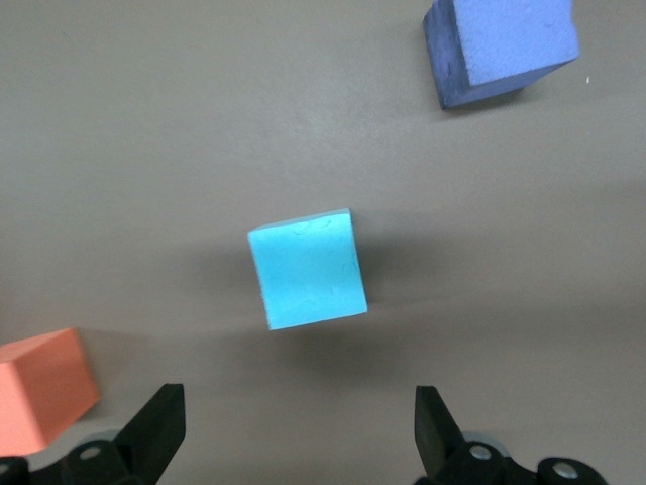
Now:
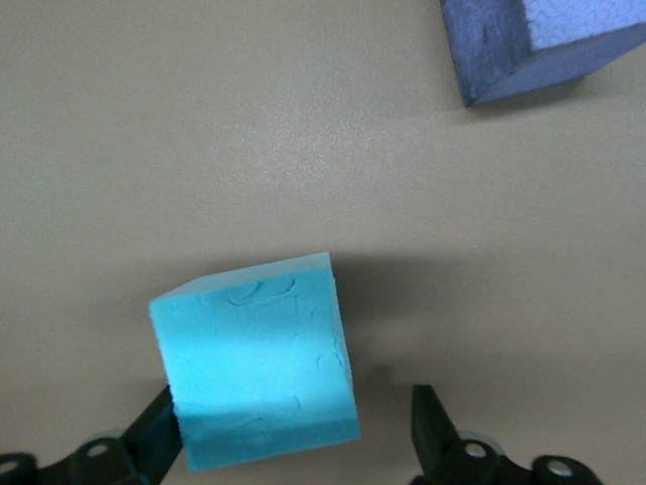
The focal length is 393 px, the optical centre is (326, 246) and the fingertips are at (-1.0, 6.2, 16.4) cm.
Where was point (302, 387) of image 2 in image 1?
[334, 282]
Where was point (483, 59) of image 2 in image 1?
[449, 83]
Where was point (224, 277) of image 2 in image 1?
[287, 222]
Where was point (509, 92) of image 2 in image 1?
[470, 100]
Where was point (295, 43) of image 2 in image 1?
[328, 68]
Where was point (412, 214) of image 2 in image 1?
[406, 182]
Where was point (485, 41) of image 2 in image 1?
[449, 72]
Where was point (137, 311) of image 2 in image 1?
[229, 256]
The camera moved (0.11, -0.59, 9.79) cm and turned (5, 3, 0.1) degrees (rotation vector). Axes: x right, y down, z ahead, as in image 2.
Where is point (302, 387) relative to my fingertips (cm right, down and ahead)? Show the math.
Same point in image 1: (334, 282)
Lens distortion: small
With the camera's turn undone = (334, 282) rotated by (-5, -3, -0.1) degrees = (313, 317)
Shift in y = 317 - 387 = -70 px
Pixels from centre = 317 - 246 = 71 px
Depth = (focal length × move down - pixels from centre × move ahead) / shift = (393 × (-0.59) - 71 × 9.79) / (-70) = (-231.87 - 695.09) / (-70) = -926.96 / (-70) = 13.2 cm
Right of the camera = (x - centre x) × depth / focal length = (302 - 326) × 13.2 / 393 = -0.8 cm
Down from the camera = (y - centre y) × depth / focal length = (387 - 246) × 13.2 / 393 = 4.7 cm
From the fingertips = (right, down, depth) - fingertips = (-0.8, 4.7, 13.2) - (-1.0, 6.2, 16.4) = (0.2, -1.5, -3.2) cm
Is that point where the fingertips would close? maybe
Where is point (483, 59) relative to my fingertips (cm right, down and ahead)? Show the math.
Same point in image 1: (449, 83)
Lens distortion: small
With the camera's turn undone = (449, 83) rotated by (-5, -3, -0.1) degrees = (423, 124)
Shift in y = 124 - 59 = 65 px
Pixels from centre = 124 - 246 = -122 px
Depth = (focal length × move down - pixels from centre × move ahead) / shift = (393 × (-0.59) - (-122) × 9.79) / 65 = (-231.87 - (-1194.38)) / 65 = 962.51 / 65 = 14.8 cm
Right of the camera ≈ 6.0 cm
Down from the camera ≈ -7.1 cm
From the fingertips = (right, down, depth) - fingertips = (6.0, -7.1, 14.8) - (-1.0, 6.2, 16.4) = (7.0, -13.3, -1.6) cm
Is that point where the fingertips would close? no
